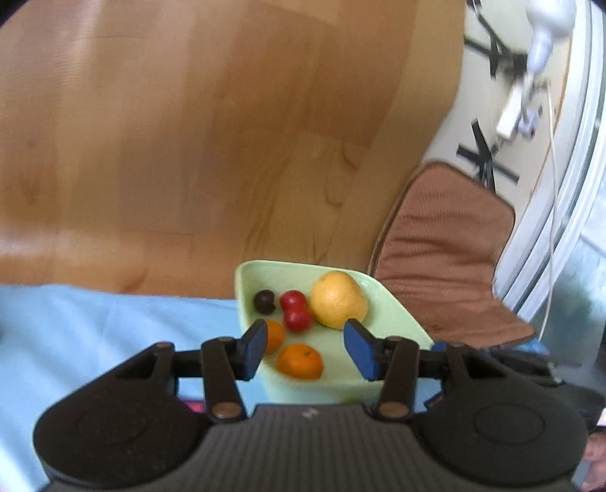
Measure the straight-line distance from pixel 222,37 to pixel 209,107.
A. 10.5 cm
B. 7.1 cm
B. 7.1 cm

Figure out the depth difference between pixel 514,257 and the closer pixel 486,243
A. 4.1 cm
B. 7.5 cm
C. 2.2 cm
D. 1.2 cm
B. 7.5 cm

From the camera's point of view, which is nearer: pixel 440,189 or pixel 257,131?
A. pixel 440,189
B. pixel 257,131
B. pixel 257,131

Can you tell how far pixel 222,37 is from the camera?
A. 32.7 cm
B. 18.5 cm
B. 18.5 cm

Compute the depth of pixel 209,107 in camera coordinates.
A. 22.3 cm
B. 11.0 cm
A. 22.3 cm

